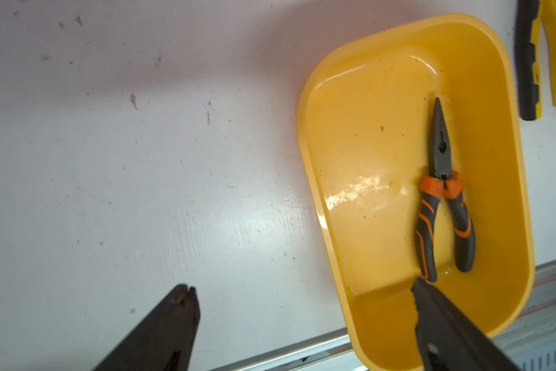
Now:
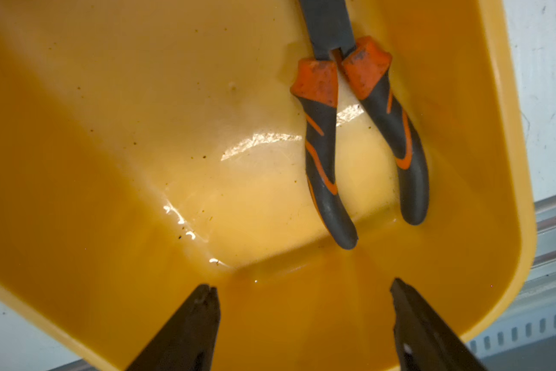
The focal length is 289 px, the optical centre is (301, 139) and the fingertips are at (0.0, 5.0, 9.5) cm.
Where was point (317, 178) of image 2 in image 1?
[424, 235]
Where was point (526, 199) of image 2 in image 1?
[532, 259]
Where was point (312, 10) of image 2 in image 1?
[437, 157]
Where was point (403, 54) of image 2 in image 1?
[469, 181]
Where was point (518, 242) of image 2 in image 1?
[525, 284]
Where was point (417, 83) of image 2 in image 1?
[475, 195]
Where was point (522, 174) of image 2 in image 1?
[531, 245]
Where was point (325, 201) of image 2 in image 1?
[428, 248]
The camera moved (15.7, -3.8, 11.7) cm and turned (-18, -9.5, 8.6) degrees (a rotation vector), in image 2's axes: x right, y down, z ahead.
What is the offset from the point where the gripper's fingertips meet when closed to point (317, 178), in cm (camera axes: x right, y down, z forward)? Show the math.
In image 1: (424, 235)
Lens distortion: small
Without the rotation = (424, 235) rotated by (18, 9.5, -8.6) degrees = (485, 122)
Shift in x = 485 - 317 = 168 px
Pixels from centre = 485 - 301 = 184 px
Depth = (focal length · move right - pixels from centre · move ahead) / shift = (289 · 15.7 - 184 · 11.7) / 168 = (4537.3 - 2152.8) / 168 = 2384.5 / 168 = 14.2 cm
Right of the camera = (x - centre x) · depth / focal length = (317 - 301) · 14.2 / 289 = 0.8 cm
Down from the camera = (y - centre y) · depth / focal length = (178 - 139) · 14.2 / 289 = 1.9 cm
Offset = (right, down, depth) - fingertips = (0.8, 1.9, 14.2) - (0.0, 5.0, 9.5) = (0.8, -3.1, 4.7) cm
Between the fingers? no
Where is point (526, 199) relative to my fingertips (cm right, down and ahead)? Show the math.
In image 1: (532, 259)
Lens distortion: small
Without the rotation = (532, 259) rotated by (18, 9.5, -8.6) degrees = (615, 131)
Shift in x = 615 - 526 = 89 px
Pixels from centre = 615 - 301 = 314 px
Depth = (focal length · move right - pixels from centre · move ahead) / shift = (289 · 15.7 - 314 · 11.7) / 89 = (4537.3 - 3673.8) / 89 = 863.5 / 89 = 9.7 cm
Right of the camera = (x - centre x) · depth / focal length = (526 - 301) · 9.7 / 289 = 7.6 cm
Down from the camera = (y - centre y) · depth / focal length = (199 - 139) · 9.7 / 289 = 2.0 cm
Offset = (right, down, depth) - fingertips = (7.6, 2.0, 9.7) - (0.0, 5.0, 9.5) = (7.6, -3.0, 0.2) cm
Between the fingers? no
